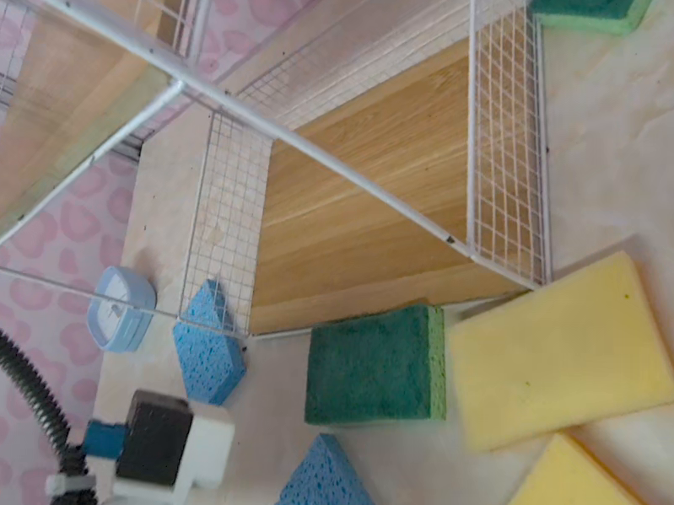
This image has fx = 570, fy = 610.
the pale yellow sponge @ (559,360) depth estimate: 30.1 cm.
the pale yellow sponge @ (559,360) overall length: 11.6 cm.
